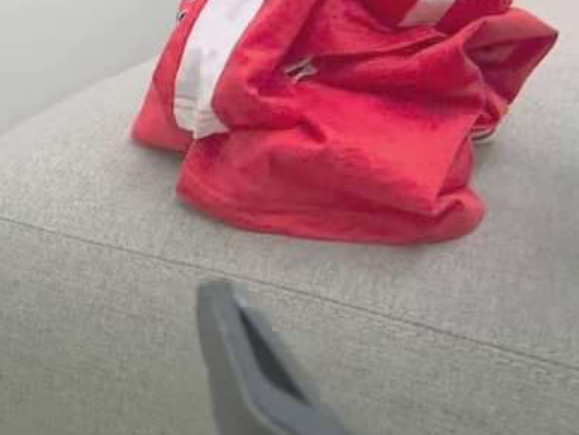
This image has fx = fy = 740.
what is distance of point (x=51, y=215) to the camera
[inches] Point (x=51, y=215) sits about 15.2 inches away.
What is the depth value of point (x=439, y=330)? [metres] It's 0.330 metres away.
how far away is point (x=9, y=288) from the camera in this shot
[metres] Estimated at 0.376 metres.
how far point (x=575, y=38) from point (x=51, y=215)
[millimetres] The distance is about 466 millimetres.
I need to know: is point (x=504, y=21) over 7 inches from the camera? yes
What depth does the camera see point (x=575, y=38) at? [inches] I'd estimate 26.3 inches.
